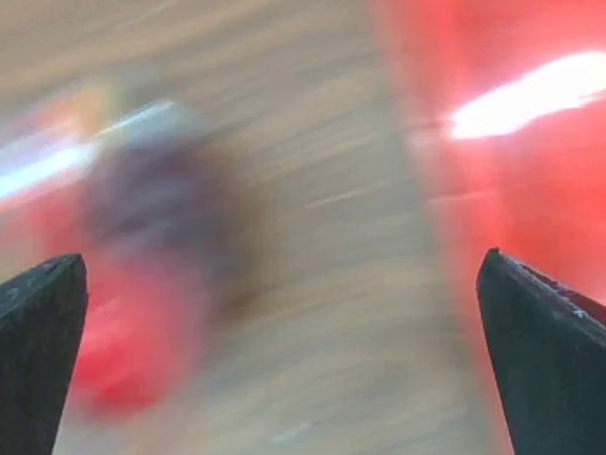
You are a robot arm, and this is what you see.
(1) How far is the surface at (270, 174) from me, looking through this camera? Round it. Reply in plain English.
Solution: It's 40 centimetres away.
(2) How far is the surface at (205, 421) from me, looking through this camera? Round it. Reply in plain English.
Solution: Roughly 41 centimetres from the viewpoint.
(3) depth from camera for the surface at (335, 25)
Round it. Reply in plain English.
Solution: Its depth is about 39 centimetres.
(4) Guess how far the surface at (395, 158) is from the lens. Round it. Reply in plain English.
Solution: The camera is 39 centimetres from the surface at (395, 158).
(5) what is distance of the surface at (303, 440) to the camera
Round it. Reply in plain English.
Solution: The camera is 40 centimetres from the surface at (303, 440).
